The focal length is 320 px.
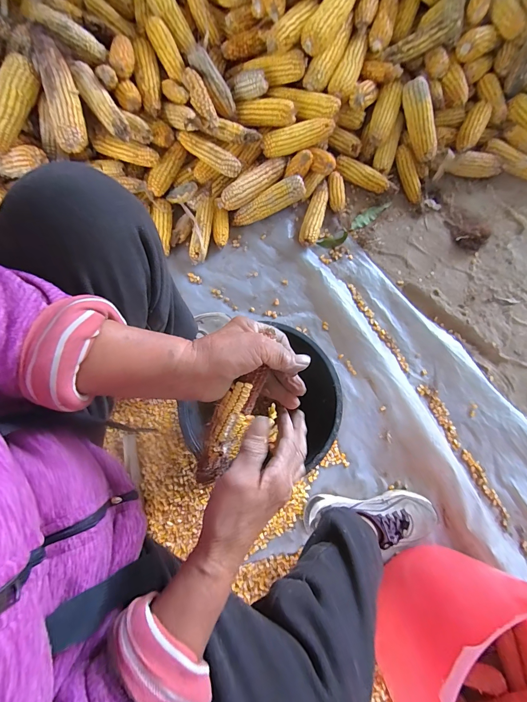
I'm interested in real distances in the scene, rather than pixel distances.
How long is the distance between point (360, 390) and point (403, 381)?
0.09 m

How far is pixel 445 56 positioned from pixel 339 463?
2.534 feet

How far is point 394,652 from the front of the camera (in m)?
0.52

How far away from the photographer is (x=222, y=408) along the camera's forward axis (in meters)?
0.31

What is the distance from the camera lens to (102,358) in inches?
9.63

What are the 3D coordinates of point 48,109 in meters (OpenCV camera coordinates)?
(-0.349, -0.394, 0.522)

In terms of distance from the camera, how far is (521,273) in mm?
652

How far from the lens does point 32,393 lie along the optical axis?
236 millimetres

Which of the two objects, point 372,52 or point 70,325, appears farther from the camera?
point 372,52

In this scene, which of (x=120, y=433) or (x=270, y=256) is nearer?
(x=120, y=433)

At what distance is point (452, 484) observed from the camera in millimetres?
600

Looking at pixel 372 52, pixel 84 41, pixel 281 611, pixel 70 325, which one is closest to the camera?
pixel 70 325

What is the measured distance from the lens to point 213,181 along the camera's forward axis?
0.65 meters

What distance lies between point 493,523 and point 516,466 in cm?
11.3

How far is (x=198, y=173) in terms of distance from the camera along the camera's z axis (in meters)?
0.64

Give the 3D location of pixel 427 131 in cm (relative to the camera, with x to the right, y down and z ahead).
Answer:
(31.5, -42.2, 61.5)

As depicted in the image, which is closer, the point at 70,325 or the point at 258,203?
the point at 70,325

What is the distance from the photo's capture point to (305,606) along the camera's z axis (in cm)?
33.2

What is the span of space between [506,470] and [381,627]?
36.1 cm

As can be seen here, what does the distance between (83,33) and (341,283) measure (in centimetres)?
60.5

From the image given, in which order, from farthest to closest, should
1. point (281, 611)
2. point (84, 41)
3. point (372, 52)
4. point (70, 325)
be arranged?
point (372, 52) > point (84, 41) > point (281, 611) > point (70, 325)

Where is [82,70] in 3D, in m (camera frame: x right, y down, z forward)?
(-0.292, -0.454, 0.519)

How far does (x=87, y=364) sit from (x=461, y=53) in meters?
0.80
